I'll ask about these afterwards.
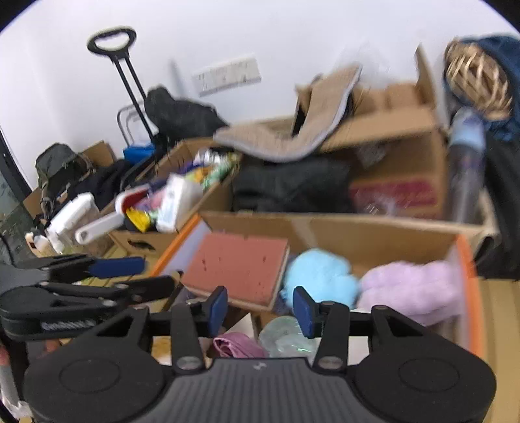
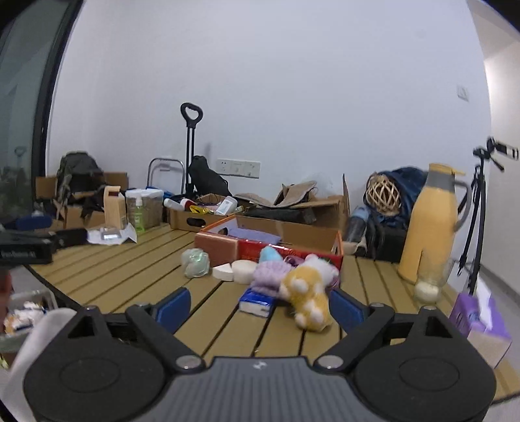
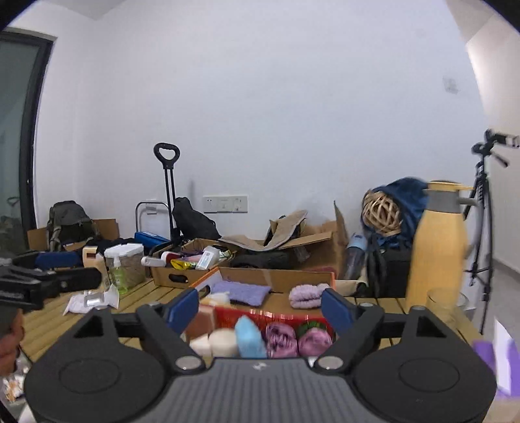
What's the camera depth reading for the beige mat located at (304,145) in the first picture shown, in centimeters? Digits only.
32.1

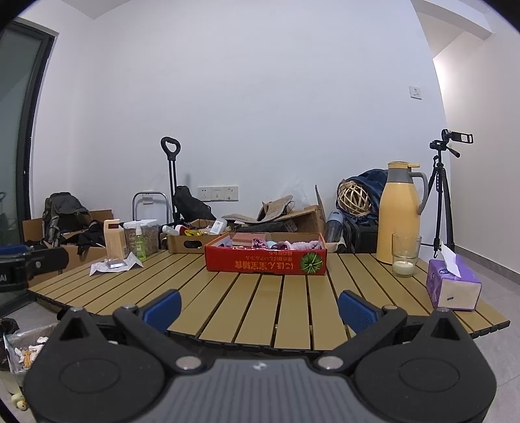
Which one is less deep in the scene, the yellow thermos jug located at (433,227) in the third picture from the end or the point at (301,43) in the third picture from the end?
yellow thermos jug located at (433,227) in the third picture from the end

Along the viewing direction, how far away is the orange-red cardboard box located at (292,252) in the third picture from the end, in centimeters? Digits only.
49.4

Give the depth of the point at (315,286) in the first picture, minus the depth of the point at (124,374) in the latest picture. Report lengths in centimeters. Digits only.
17.9

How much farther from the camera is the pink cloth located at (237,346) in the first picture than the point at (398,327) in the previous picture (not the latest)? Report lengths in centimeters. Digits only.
8.1

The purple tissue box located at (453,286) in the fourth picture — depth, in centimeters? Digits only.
33.5

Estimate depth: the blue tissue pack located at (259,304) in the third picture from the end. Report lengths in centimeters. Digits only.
37.4

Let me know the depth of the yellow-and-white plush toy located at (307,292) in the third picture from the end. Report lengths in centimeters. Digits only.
33.0

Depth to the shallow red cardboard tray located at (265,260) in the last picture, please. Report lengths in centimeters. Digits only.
61.3

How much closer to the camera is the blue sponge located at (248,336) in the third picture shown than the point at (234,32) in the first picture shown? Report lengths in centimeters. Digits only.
20.4

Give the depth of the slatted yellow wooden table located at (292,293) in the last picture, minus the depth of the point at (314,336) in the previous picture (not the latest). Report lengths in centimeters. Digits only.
14.5

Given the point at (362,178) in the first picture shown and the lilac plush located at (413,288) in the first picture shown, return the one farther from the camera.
point at (362,178) in the first picture shown

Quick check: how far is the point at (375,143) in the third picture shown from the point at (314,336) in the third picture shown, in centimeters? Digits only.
98.0

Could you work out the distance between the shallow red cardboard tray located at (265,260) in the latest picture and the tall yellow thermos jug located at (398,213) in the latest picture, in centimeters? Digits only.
40.1

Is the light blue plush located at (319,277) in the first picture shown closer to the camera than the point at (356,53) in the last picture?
Yes

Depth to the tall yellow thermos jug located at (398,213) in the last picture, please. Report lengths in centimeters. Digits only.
61.0

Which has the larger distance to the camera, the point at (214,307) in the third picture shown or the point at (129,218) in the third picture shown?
point at (129,218) in the third picture shown

